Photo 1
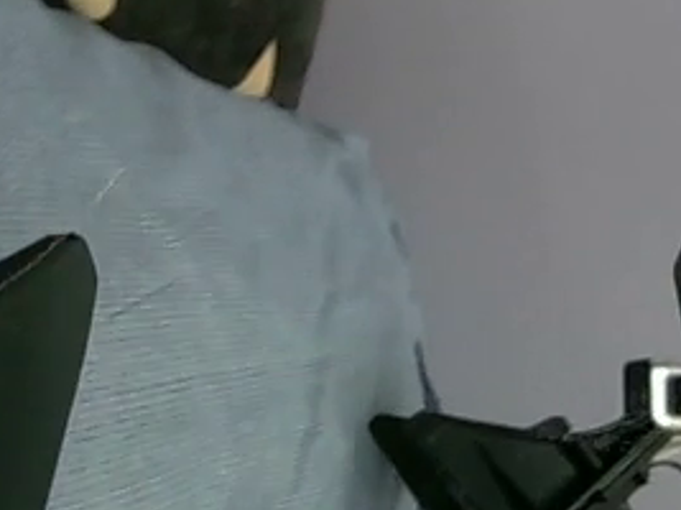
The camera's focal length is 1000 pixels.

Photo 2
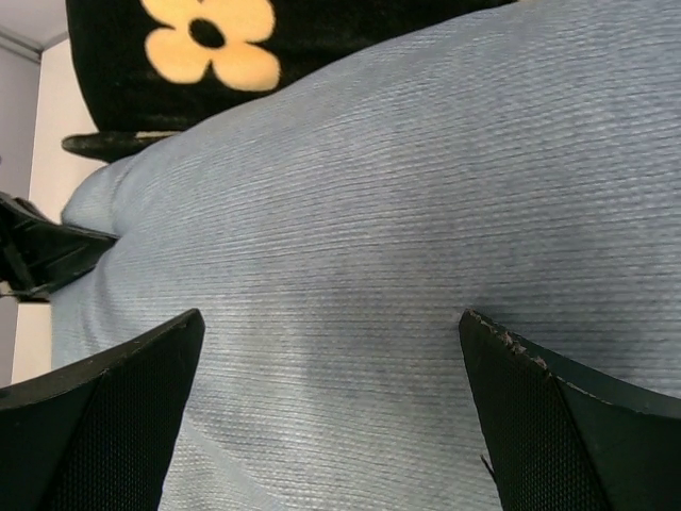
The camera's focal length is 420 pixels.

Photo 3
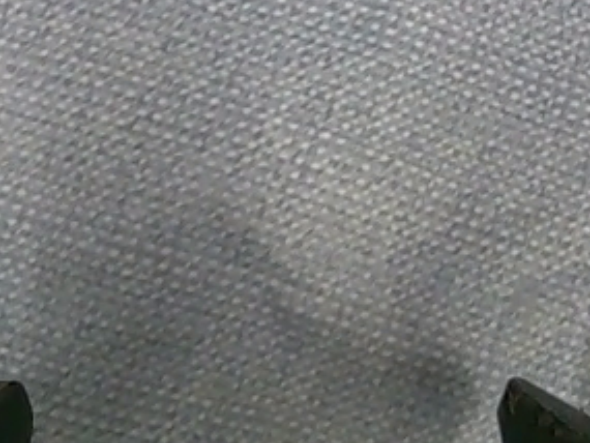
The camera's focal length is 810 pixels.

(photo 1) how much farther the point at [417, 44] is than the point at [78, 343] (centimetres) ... 85
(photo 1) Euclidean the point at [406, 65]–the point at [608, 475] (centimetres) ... 57
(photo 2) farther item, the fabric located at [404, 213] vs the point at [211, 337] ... point at [211, 337]
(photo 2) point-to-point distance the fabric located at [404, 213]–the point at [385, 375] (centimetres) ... 6
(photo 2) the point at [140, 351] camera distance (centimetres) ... 10
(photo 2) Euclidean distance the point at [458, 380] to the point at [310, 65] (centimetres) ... 23
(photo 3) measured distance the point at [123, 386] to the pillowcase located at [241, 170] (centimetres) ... 5
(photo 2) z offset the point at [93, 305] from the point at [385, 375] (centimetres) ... 13
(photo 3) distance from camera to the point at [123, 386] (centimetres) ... 15
